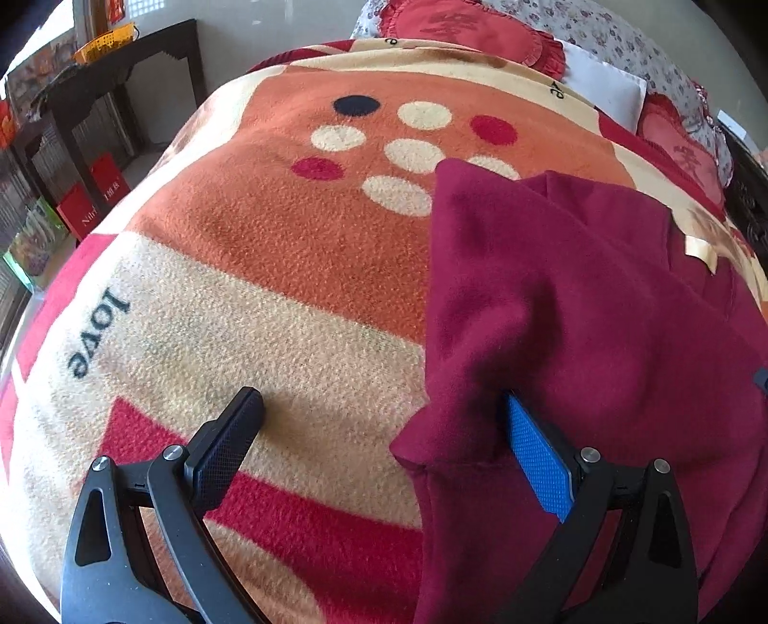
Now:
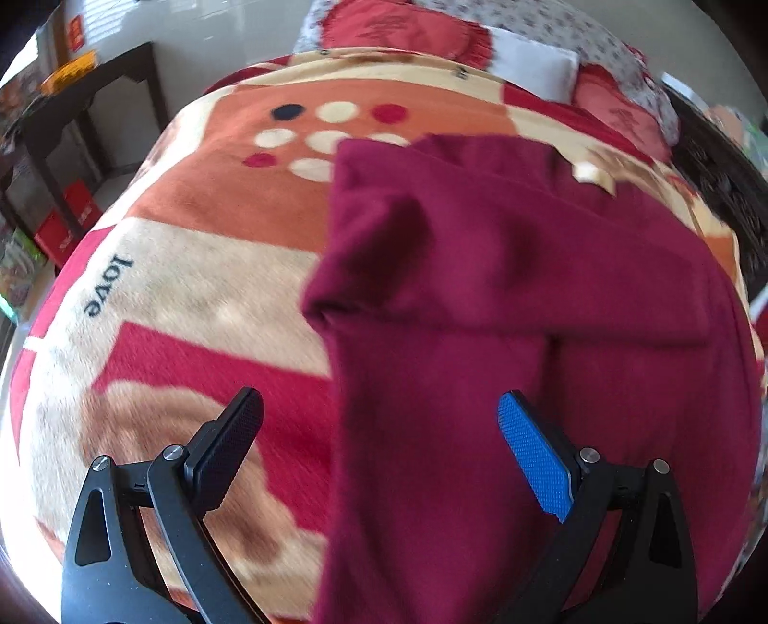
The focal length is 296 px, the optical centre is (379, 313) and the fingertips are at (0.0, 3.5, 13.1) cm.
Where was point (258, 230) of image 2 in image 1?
[315, 286]
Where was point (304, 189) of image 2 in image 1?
[383, 224]
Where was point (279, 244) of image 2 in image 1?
[347, 316]
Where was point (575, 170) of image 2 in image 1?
[687, 242]
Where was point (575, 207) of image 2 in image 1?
[688, 291]
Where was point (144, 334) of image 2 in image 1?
[145, 425]
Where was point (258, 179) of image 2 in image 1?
[313, 198]
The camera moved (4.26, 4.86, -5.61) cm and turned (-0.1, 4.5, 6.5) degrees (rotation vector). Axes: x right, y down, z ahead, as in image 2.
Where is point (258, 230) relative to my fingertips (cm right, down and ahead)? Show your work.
Match in image 1: (315, 286)
Lens distortion: too large to triangulate
Depth ≈ 18.6 cm
Right of the camera ≈ -8.3 cm
Down from the camera ≈ -5.7 cm
From the fingertips = (right, down, depth) - fingertips = (-8.3, -5.7, 18.6) - (0.0, 3.5, 13.1) = (-8.3, -9.2, 5.5) cm
Would the fingertips close on that exact spot? no
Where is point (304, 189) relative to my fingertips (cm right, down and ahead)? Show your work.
Match in image 1: (383, 224)
Lens distortion: too large to triangulate
Depth ≈ 20.7 cm
Right of the camera ≈ -5.7 cm
Down from the camera ≈ -9.5 cm
From the fingertips = (right, down, depth) - fingertips = (-5.7, -9.5, 20.7) - (0.0, 3.5, 13.1) = (-5.7, -13.0, 7.6) cm
Would the fingertips close on that exact spot? no
